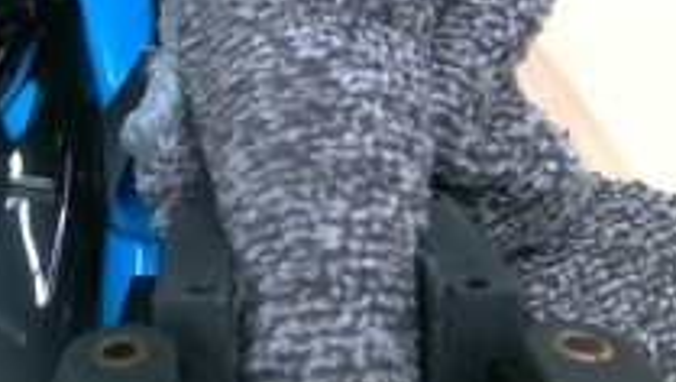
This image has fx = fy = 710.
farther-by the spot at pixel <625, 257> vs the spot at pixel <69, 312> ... 0.030 m.
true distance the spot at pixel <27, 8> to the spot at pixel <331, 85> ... 0.058 m.
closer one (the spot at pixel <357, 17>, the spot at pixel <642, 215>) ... The spot at pixel <357, 17>.
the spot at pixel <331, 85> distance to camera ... 0.078 m.
